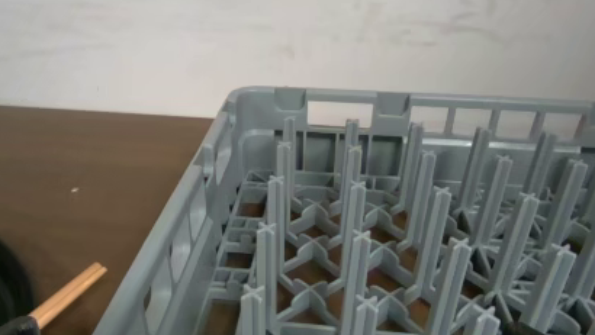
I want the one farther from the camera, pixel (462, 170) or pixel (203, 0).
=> Pixel (203, 0).
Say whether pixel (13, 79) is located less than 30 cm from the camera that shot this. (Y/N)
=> N.
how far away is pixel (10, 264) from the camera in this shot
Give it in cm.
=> 34.8 cm.
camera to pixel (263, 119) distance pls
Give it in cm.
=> 45.0 cm.
